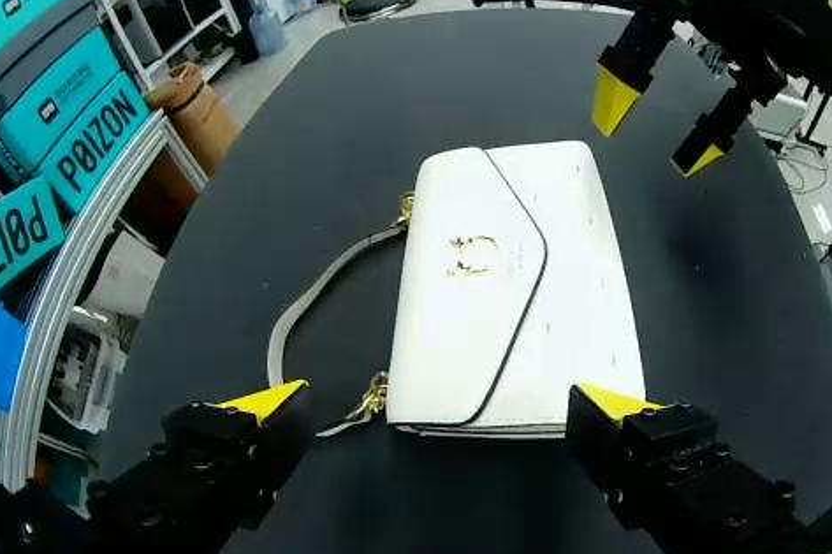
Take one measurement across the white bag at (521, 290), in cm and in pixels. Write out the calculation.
True size ≈ 13.5 cm
Edges: (400, 290), (627, 290)
Apparent size = 627 - 400 = 227 px
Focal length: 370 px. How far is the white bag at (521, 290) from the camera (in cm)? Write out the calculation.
Distance = focal length · true size / apparent size = 370 · 13.5 / 227 = 22.0 cm
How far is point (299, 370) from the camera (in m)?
0.26
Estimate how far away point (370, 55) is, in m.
0.53
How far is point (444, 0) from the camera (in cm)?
293.5
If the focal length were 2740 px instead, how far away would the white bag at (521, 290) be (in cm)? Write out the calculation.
Distance = focal length · true size / apparent size = 2740 · 13.5 / 227 = 163.0 cm
